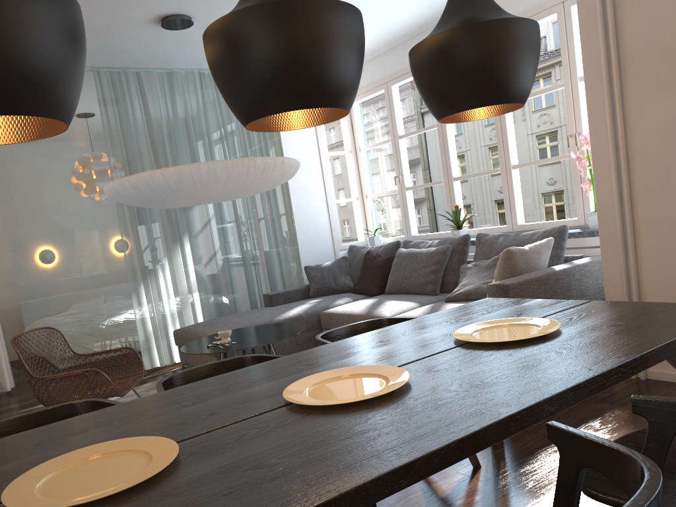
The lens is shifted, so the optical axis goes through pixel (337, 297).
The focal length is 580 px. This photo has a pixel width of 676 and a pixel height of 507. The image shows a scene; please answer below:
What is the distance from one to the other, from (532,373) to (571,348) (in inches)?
9.8

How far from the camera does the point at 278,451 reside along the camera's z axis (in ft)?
4.05

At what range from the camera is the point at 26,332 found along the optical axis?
4115 millimetres

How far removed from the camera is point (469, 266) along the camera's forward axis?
4.45 meters

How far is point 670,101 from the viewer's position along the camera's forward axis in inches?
116

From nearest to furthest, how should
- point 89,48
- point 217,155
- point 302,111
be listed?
point 302,111, point 89,48, point 217,155

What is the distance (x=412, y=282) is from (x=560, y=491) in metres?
3.77

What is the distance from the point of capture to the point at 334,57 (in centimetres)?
136

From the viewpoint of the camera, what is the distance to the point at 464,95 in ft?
5.77

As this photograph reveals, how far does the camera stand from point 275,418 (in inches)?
57.5

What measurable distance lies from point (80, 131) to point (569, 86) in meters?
4.01

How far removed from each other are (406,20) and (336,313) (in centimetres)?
266

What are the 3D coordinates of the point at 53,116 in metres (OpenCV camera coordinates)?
(-0.54, -0.35, 1.11)

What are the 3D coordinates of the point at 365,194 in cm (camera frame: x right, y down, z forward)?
(31, -117, 666)

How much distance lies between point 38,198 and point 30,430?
12.3 feet

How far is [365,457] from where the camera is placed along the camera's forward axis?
1134mm

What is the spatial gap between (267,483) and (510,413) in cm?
53

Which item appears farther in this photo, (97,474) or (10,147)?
(10,147)

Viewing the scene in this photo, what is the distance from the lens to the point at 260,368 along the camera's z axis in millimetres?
2035

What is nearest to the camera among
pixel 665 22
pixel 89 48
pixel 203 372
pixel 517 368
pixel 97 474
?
pixel 97 474

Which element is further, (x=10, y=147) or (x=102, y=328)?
(x=102, y=328)

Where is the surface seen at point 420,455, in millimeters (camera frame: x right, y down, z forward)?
(156, 299, 1102)

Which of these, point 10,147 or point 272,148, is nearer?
point 10,147
